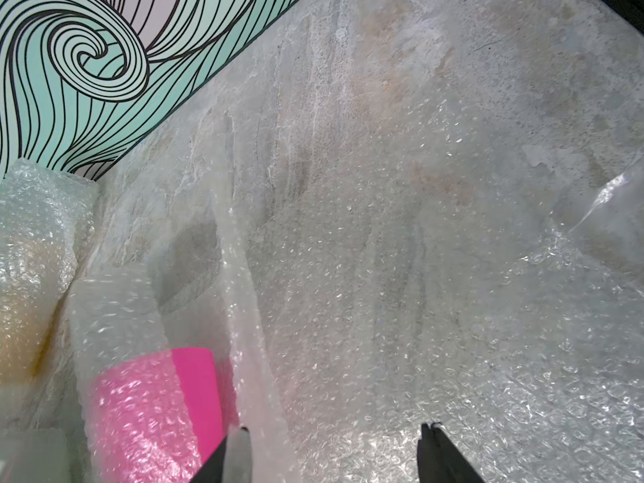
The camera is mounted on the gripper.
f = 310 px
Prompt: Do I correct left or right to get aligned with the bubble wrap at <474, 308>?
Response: Right.

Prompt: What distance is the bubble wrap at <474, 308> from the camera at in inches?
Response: 8.1 inches.

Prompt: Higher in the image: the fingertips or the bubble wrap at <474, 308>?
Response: The bubble wrap at <474, 308>.

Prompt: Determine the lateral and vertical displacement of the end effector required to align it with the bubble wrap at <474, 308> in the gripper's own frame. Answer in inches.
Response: 3.9 inches right / 1.0 inches down.

